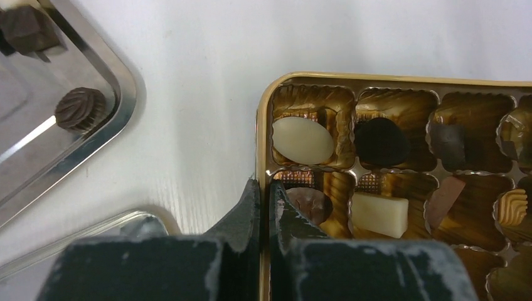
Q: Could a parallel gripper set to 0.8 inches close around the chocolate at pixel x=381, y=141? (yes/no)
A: no
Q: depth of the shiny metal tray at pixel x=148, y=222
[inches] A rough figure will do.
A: 8 inches
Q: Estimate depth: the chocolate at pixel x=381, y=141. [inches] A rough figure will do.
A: 6 inches
